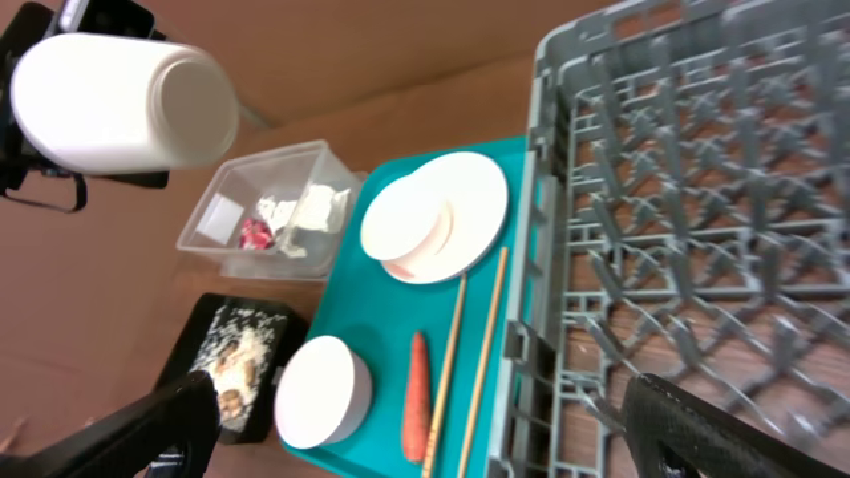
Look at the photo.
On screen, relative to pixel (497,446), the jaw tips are higher.
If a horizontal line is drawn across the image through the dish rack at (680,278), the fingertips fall below it.
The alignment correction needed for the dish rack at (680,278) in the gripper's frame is 19.0 cm right and 8.7 cm down.
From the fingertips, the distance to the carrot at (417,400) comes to 35.1 cm.
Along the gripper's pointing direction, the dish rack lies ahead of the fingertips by 20.4 cm.
